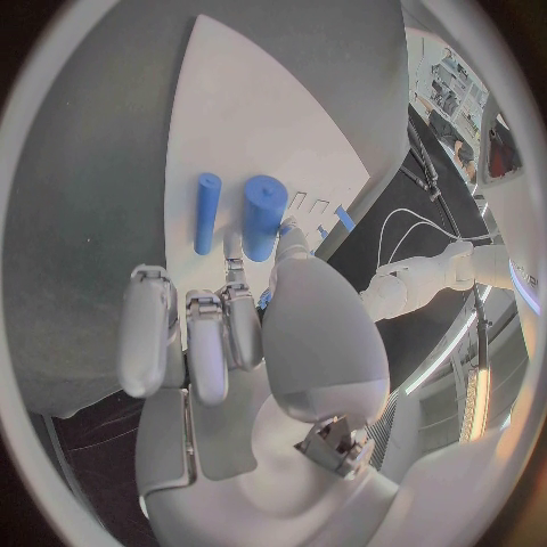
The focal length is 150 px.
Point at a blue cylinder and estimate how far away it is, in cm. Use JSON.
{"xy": [210, 185], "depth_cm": 8.0}
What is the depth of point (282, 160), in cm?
11.4
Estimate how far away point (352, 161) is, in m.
0.186
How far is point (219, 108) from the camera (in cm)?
6.0
